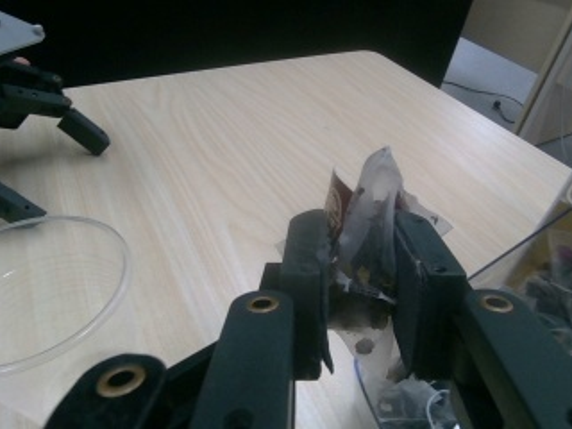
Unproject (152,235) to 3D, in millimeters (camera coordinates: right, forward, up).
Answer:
(-98, 296, -15)

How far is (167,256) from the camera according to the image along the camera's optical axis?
0.921 feet

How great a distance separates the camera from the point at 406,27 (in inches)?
44.61

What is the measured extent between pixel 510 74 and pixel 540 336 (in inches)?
89.44

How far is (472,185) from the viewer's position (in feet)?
1.159

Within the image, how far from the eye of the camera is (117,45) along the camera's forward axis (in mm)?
768

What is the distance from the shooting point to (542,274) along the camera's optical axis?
0.198m

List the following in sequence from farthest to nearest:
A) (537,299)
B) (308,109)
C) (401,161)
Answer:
(308,109)
(401,161)
(537,299)

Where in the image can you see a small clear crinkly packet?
[376,190]

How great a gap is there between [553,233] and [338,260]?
0.553 feet

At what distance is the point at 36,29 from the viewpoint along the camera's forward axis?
10.74 inches

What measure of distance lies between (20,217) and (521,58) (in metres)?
1.620

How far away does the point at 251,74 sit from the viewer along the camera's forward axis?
500mm

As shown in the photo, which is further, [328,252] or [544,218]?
[544,218]

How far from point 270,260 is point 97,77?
68.2 cm

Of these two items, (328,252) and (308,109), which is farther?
(308,109)

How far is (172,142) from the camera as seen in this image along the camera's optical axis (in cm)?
38.4

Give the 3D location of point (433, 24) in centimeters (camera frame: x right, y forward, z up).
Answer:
(46.5, 118.2, 60.0)
